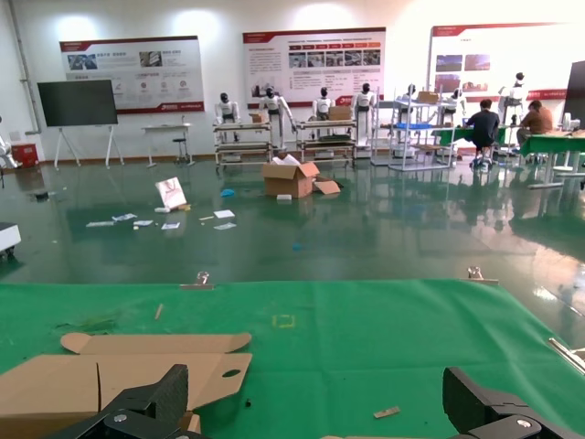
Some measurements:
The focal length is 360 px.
* **sensor-to-spot at pixel [52, 216] distance:** 4.35 metres.
* **the spot at pixel [415, 110] depth (from camera):** 6.58 metres.
* **3D dist the spot at pixel [119, 222] to the spot at pixel [149, 108]:** 3.74 metres.
* **which nearer the spot at pixel [119, 222] or the spot at pixel [390, 149]:** The spot at pixel [119, 222].
